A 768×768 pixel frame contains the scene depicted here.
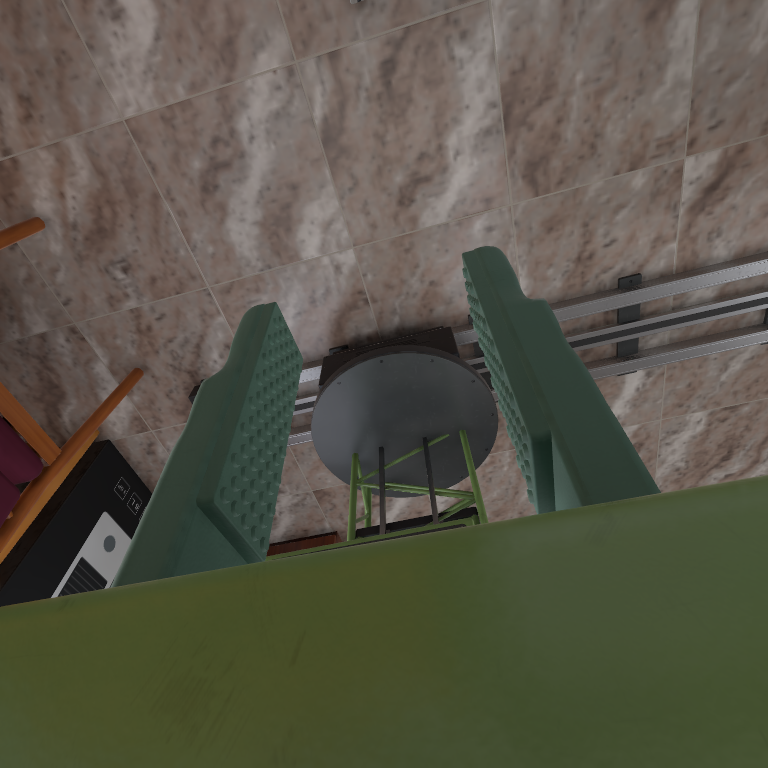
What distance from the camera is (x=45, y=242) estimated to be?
1180mm

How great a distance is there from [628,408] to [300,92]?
1.314m

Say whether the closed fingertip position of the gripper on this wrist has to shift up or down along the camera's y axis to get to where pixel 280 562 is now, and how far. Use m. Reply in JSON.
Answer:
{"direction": "down", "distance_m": 0.048}

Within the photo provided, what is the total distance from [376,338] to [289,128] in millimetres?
572

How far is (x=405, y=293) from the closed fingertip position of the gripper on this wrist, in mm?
1155

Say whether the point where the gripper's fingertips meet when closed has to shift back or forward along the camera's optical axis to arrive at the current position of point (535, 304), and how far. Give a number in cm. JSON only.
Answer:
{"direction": "back", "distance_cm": 4.7}

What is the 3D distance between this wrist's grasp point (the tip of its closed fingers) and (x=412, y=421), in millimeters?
1063

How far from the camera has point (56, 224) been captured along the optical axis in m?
1.156

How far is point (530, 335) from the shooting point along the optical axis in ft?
0.293

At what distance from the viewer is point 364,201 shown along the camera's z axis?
3.734 ft

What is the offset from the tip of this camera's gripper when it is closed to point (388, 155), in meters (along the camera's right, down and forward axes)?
(0.013, -0.506, 0.938)

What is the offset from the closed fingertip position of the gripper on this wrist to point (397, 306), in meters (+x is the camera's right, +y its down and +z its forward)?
(0.040, -0.189, 1.153)

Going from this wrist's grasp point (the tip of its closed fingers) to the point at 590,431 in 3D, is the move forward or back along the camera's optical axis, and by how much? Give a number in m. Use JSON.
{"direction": "back", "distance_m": 0.075}

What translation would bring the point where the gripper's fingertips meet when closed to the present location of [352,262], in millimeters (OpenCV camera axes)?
(-81, -293, 1080)

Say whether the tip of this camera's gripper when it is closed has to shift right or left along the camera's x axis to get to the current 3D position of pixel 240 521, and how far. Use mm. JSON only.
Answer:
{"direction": "left", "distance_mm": 25}

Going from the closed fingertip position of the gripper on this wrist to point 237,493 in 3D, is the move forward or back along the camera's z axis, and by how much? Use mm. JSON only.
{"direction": "back", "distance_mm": 55}

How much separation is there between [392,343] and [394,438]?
0.835 feet

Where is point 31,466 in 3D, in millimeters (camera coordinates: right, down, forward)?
(-751, 176, 987)

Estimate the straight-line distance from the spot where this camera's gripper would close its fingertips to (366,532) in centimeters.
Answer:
96.1

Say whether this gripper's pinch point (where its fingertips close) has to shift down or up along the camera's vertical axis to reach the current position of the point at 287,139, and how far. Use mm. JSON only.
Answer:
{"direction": "up", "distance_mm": 532}
